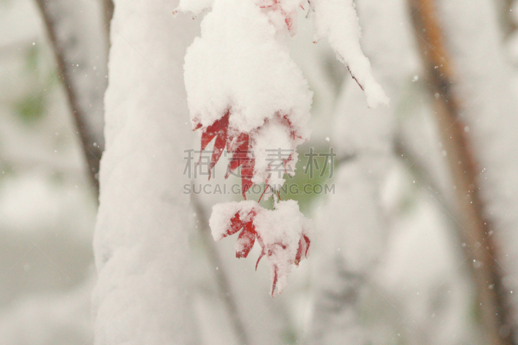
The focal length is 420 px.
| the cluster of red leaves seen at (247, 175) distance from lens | 0.255 metres |
